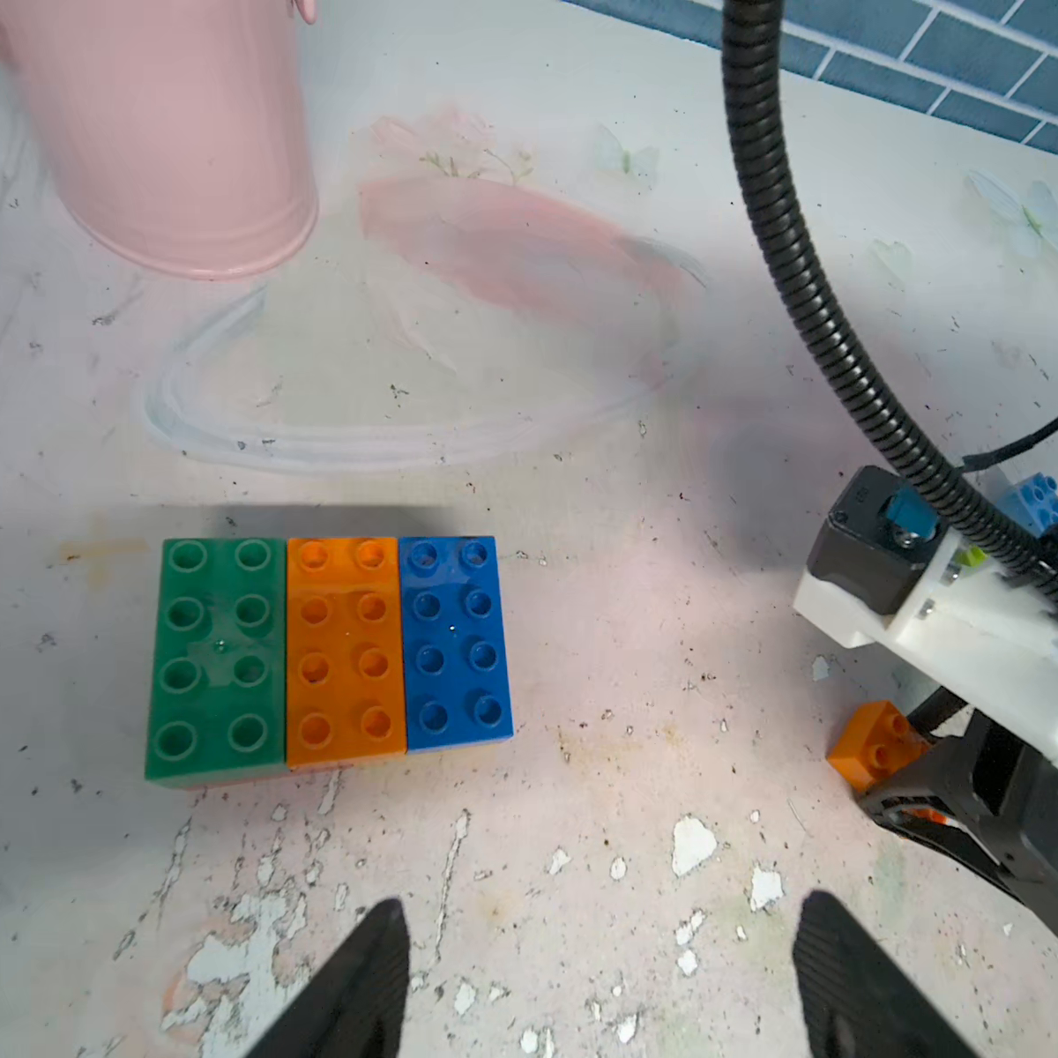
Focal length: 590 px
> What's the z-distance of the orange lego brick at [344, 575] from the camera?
Maybe 184mm.
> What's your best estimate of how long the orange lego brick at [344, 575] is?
It comes to about 63mm.
